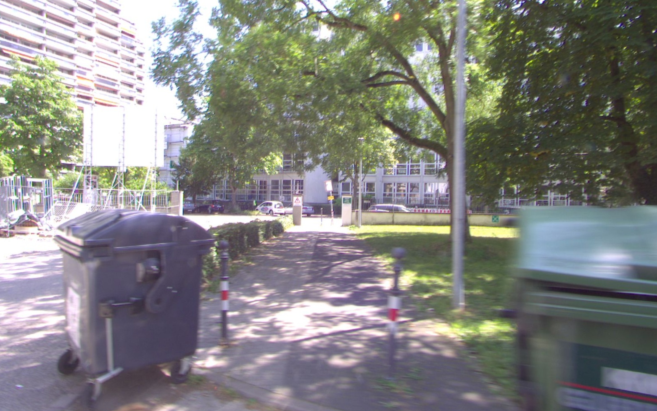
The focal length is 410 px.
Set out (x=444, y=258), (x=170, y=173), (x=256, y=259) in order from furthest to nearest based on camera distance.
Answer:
(x=170, y=173), (x=444, y=258), (x=256, y=259)

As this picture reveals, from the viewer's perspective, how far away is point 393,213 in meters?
25.3

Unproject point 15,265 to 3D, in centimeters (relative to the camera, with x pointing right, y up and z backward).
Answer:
(-750, -138, -940)

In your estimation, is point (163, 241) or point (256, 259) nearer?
point (163, 241)

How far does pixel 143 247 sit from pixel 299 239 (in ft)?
38.6

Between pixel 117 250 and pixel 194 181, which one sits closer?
pixel 117 250

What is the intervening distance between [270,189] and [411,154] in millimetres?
37669

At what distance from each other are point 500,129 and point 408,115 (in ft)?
12.5

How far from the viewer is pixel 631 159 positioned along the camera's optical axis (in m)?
14.8

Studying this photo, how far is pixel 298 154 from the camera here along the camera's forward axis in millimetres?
17809

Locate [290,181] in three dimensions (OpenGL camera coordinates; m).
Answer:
(-4.94, 2.92, -53.19)

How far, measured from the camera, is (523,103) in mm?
17352

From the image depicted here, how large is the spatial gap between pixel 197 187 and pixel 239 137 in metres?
38.0

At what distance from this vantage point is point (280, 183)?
5398 cm

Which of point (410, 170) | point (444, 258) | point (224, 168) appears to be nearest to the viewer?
point (444, 258)

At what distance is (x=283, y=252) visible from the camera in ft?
35.2

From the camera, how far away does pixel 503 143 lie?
48.5ft

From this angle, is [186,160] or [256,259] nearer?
[256,259]

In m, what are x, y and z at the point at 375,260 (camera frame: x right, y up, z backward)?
(1.09, -1.25, -9.93)

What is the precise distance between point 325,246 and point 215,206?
33.6 metres

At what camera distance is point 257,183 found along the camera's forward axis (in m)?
55.5

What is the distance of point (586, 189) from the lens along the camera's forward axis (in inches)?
531

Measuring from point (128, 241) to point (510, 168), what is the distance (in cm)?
1519
